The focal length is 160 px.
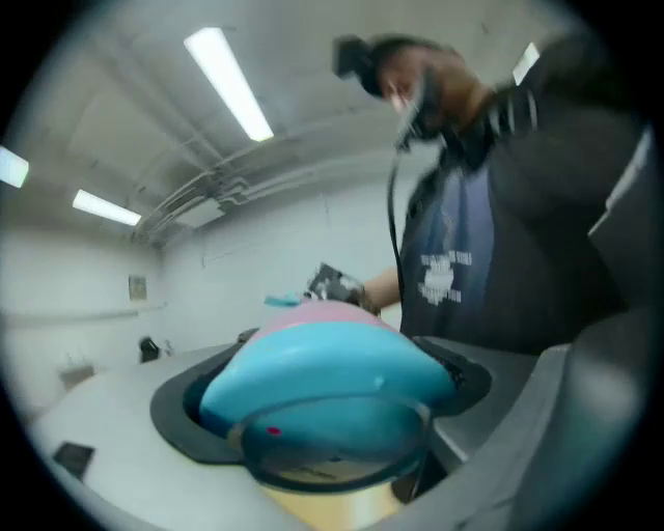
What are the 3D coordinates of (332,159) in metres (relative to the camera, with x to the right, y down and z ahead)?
(0.006, -2.185, 2.876)

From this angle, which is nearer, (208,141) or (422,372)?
(422,372)

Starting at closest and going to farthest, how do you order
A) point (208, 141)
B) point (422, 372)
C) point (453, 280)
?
point (422, 372), point (453, 280), point (208, 141)

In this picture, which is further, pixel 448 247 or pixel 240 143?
pixel 240 143

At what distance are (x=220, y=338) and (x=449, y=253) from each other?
415.4 centimetres

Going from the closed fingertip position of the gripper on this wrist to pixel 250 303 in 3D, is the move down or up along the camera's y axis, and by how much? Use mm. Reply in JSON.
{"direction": "down", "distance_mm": 728}

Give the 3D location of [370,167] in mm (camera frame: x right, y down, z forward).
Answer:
(701, -1768, 2531)

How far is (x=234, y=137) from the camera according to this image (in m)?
2.031

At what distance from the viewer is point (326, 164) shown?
234.2 centimetres

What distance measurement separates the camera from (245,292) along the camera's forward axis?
2.945 m

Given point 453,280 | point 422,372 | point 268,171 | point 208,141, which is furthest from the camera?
point 268,171

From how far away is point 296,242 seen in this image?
9.673 feet

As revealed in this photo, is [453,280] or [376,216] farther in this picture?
[376,216]

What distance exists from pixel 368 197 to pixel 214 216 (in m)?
3.404

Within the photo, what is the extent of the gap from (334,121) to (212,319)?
454.8 centimetres

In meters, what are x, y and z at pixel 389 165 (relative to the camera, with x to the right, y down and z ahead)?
(1.061, -1.844, 2.521)

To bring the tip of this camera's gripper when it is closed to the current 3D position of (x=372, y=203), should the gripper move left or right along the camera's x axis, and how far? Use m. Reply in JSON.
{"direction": "right", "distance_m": 0.784}

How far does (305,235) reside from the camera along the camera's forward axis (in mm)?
2943

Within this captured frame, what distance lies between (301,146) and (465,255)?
3342 millimetres

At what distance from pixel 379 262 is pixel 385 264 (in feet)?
0.384

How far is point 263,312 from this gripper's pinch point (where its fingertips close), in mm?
3197

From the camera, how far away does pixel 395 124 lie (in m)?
2.254

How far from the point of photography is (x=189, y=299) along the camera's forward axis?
3.093 metres

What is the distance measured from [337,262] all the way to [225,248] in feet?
8.341

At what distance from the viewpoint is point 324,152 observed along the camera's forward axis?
273.0 cm

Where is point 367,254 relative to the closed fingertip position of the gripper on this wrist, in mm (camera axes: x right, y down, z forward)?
(629, -236, 2649)

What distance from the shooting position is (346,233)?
285.9cm
